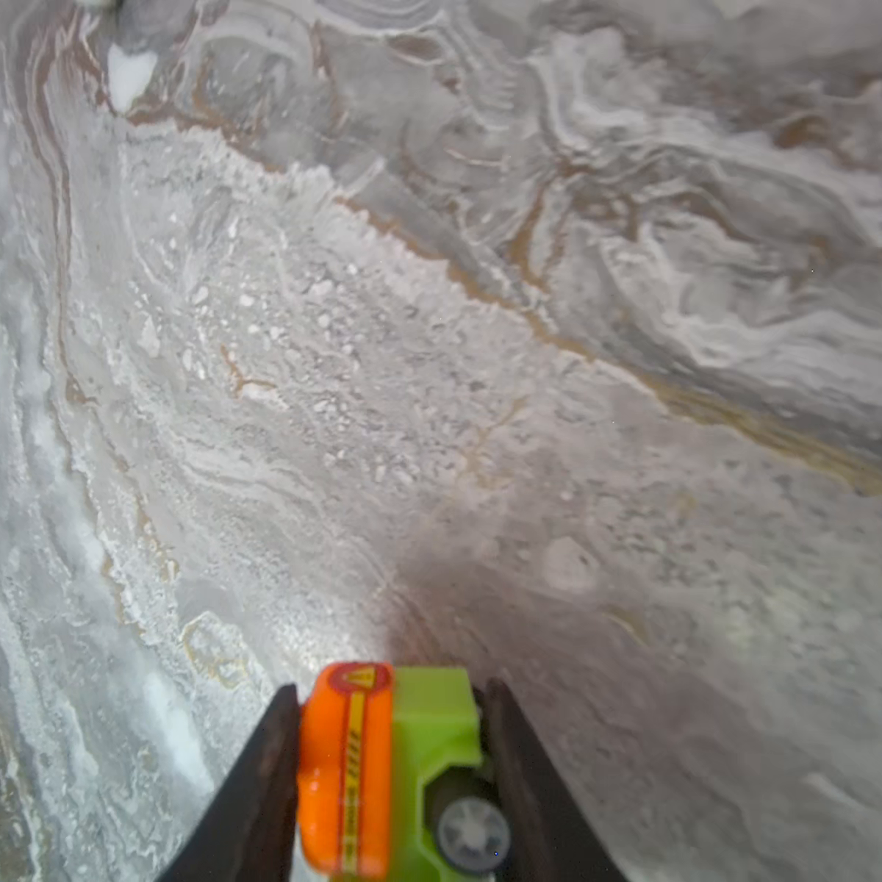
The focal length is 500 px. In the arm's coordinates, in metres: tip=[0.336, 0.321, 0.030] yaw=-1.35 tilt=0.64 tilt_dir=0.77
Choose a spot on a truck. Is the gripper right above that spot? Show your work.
Truck: at (389, 762)
Where the gripper would land: (388, 715)
Offset right in the picture ~ 0.005 m
Offset up in the picture ~ 0.000 m
Picture right, in the arm's axes = (cos(yaw), sin(yaw)) = (cos(-1.35), sin(-1.35)) = (0.219, -0.976)
Picture up, in the arm's axes = (-sin(yaw), cos(yaw)) = (0.976, 0.219)
Move = offset right * picture right + offset up * picture up = 0.005 * (0.219, -0.976) + 0.000 * (0.976, 0.219) = (0.001, -0.005) m
Target = tip + move = (0.336, 0.321) + (0.001, -0.005) = (0.337, 0.316) m
Length of the move = sqrt(0.001**2 + (-0.005)**2) = 0.005 m
Lined up (within 0.02 m)? 0.005 < 0.02, so yes
